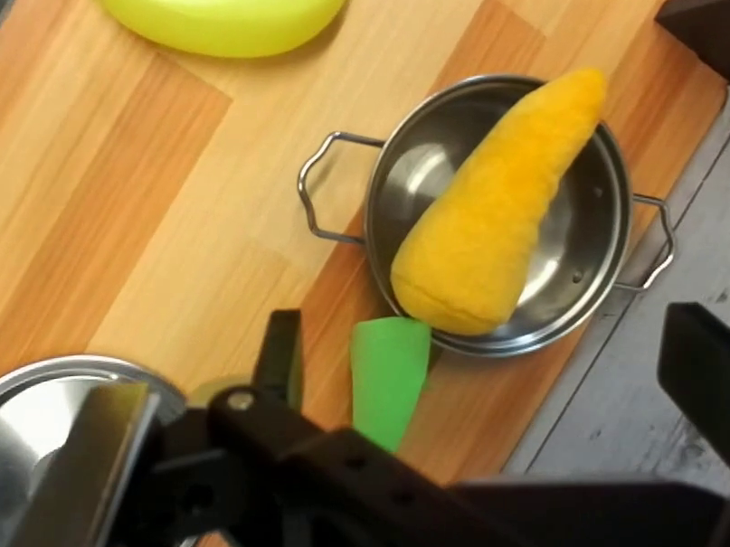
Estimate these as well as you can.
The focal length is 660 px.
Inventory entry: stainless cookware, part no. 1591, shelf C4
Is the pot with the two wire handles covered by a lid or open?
open, with no lid on
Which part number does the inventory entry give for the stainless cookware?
part no. 1591
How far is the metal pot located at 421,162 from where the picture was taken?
About 24.8 cm
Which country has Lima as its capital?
Lima is the capital of Peru.
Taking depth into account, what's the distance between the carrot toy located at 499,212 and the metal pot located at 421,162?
About 5.0 cm
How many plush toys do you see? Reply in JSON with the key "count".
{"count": 1}
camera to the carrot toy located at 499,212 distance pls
About 20.9 cm
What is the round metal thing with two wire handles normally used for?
cooking food
